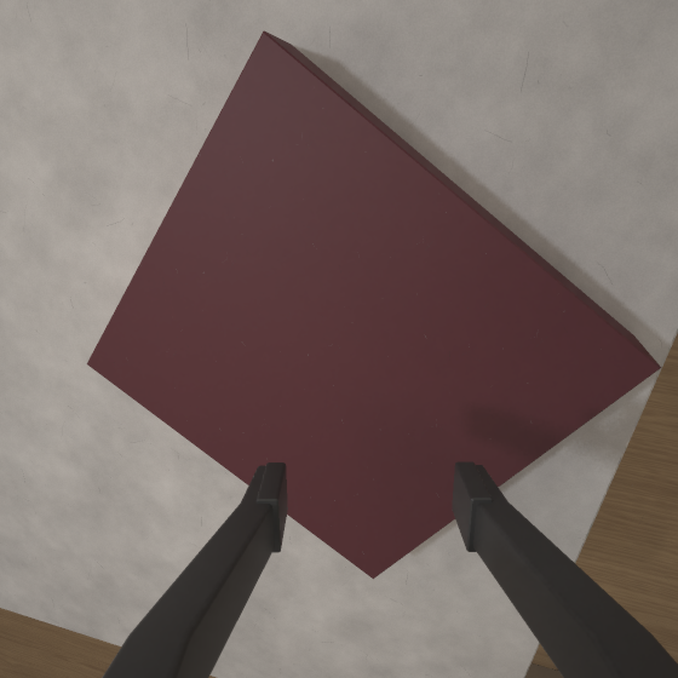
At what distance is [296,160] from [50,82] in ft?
0.597

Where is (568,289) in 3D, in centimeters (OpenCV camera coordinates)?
(11.3, -2.4, 23.4)

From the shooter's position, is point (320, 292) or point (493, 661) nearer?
point (320, 292)

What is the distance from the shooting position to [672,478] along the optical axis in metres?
1.002

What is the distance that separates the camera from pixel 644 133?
237 mm

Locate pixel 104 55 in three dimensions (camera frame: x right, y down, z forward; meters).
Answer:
(-0.139, -0.168, 0.281)

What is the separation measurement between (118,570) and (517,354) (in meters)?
0.452

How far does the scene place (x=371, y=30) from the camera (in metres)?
0.246

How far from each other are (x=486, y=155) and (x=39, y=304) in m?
0.338

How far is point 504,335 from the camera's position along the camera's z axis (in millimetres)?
250

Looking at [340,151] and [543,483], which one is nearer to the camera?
[340,151]

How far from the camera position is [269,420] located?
307mm

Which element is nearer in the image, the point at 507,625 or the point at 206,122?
the point at 206,122

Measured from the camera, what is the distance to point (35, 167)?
1.053 feet

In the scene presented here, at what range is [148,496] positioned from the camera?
1.399 feet

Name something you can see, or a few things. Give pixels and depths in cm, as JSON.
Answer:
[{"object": "box", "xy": [352, 319], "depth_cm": 26.5}]

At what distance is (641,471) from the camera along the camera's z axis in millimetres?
1011

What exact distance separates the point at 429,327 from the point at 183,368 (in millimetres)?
159
